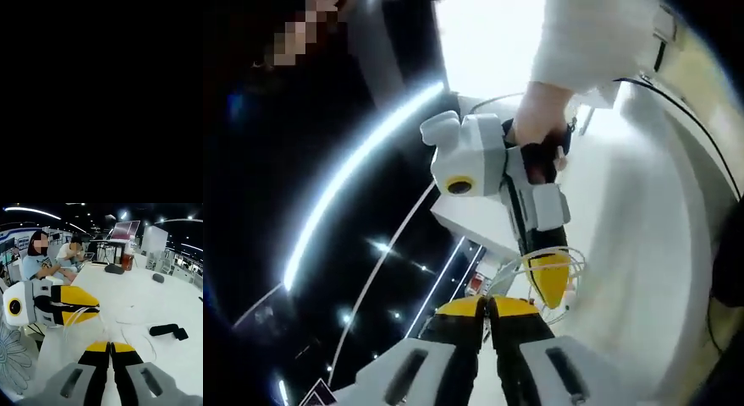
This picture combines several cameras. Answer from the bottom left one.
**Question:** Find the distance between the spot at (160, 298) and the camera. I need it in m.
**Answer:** Close to 0.269 meters.

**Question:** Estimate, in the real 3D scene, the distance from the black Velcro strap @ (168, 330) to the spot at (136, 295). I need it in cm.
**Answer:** Approximately 15.7 centimeters.

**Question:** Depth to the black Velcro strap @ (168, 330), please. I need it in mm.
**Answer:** Estimated at 134 millimeters.

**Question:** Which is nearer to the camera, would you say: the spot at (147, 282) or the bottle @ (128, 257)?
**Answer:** the spot at (147, 282)

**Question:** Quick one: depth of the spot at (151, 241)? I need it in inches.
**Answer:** I'd estimate 118.8 inches.

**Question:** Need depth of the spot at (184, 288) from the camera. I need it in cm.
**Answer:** The spot at (184, 288) sits about 42.5 centimeters away.

